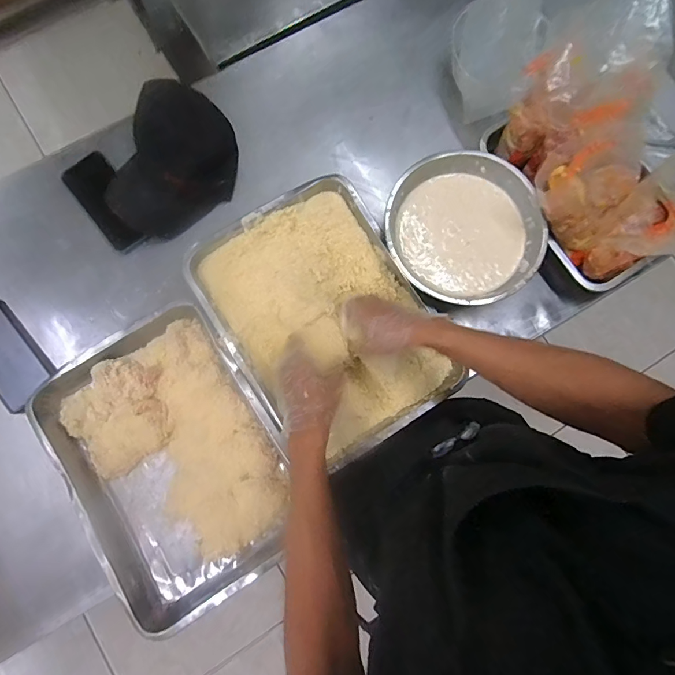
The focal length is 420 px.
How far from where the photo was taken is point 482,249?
0.636m

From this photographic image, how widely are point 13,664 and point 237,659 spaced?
0.745m

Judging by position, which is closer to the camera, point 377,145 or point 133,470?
point 133,470

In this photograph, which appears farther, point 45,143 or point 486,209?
point 45,143

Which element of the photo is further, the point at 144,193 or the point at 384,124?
the point at 384,124

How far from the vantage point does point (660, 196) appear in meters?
0.635

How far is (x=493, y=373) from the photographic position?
1.547 ft

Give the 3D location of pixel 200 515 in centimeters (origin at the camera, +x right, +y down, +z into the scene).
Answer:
(-19.4, 25.3, 59.0)

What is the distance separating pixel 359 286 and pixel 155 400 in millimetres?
345

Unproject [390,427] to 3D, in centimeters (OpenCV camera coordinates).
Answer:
(7.4, 12.7, 58.3)

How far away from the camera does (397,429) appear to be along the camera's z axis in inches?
22.84

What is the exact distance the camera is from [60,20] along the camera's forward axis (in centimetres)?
176.1

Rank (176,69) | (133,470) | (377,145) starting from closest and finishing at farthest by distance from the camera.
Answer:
1. (133,470)
2. (377,145)
3. (176,69)

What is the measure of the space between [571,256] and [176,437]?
65.7cm

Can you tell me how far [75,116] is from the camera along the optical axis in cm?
182.1

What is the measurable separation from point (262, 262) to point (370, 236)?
0.170m

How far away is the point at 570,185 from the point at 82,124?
6.740 ft

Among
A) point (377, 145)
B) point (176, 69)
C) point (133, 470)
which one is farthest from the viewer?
point (176, 69)

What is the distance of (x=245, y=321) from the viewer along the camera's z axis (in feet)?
2.048

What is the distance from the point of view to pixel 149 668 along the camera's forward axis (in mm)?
1391

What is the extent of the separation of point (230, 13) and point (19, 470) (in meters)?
0.855

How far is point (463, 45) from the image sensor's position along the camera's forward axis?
64.6cm

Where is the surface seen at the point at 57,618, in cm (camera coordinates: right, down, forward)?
(-39.8, 40.0, 59.3)
